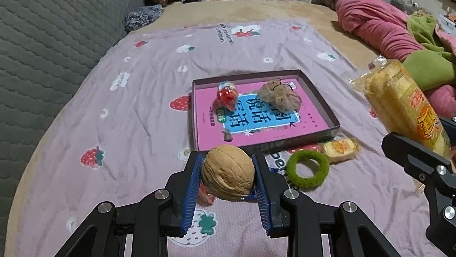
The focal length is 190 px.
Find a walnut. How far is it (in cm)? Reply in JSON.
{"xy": [228, 172], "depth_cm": 9.9}
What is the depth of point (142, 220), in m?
0.061
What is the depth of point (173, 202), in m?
0.075
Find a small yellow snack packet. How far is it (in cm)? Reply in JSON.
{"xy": [340, 149], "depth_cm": 32.2}
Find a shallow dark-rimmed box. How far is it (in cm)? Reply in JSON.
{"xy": [322, 105], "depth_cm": 43.5}
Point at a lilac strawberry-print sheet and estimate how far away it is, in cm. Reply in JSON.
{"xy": [144, 92], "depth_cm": 50.7}
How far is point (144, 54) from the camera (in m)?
0.680
